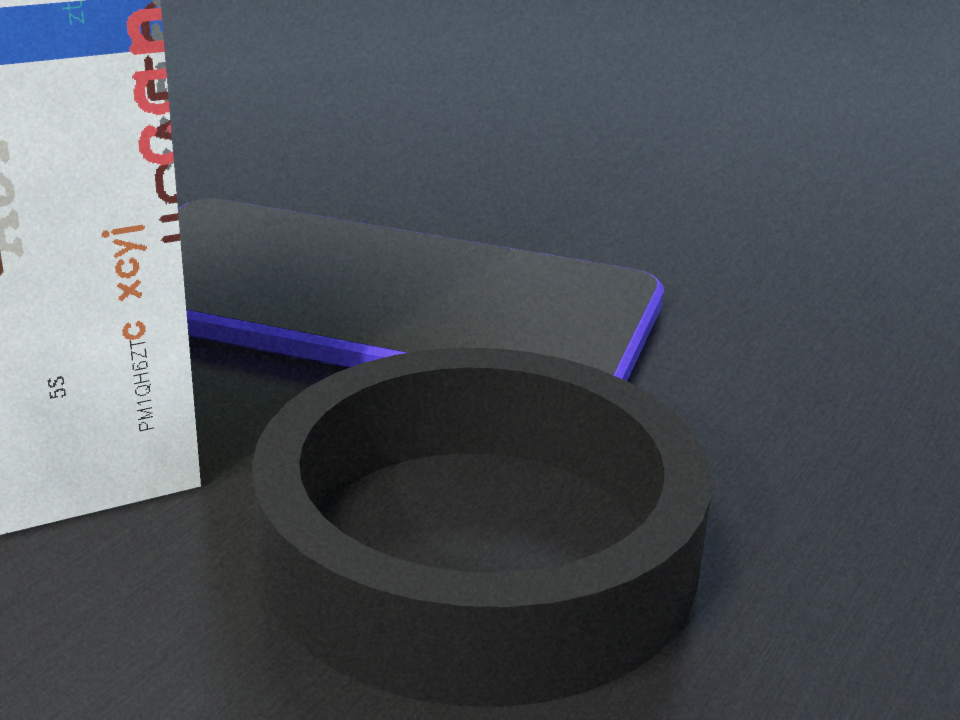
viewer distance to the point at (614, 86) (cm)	58
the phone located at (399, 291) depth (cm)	38
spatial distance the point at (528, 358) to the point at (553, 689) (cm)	9
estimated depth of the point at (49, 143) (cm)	25
